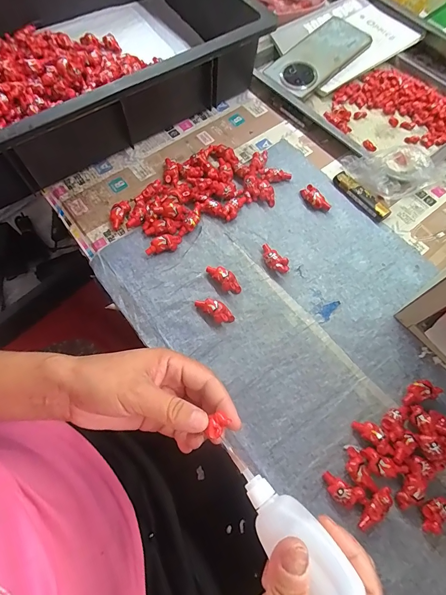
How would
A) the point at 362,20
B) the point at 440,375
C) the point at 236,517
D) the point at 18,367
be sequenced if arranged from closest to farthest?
the point at 18,367 < the point at 440,375 < the point at 236,517 < the point at 362,20

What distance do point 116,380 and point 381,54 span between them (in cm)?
57.8

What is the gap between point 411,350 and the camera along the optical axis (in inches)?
13.35

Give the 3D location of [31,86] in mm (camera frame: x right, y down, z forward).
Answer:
(-251, -277, 437)

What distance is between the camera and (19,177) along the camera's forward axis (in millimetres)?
363

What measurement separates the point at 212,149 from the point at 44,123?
7.46 inches

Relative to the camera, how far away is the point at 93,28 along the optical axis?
1.767ft

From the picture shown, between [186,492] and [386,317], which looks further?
[186,492]

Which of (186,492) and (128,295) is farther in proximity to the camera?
(186,492)

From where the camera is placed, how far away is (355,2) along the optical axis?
0.525 meters

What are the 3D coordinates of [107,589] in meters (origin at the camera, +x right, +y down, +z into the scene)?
(-0.101, 0.256, 0.292)

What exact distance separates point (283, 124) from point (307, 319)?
11.20 inches

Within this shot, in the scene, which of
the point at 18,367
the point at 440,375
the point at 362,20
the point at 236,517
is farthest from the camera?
the point at 362,20

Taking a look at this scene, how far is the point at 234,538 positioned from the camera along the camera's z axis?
0.382 metres

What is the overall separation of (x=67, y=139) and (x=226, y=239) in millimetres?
200

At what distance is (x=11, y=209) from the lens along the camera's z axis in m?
0.678

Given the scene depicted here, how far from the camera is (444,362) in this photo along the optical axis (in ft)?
1.086

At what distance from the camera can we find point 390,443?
0.961 ft

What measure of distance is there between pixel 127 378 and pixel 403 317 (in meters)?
0.279

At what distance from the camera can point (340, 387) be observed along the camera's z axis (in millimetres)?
324

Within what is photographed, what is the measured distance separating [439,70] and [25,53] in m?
0.621

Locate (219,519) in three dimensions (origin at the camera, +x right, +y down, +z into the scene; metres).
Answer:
(-0.004, 0.263, 0.396)
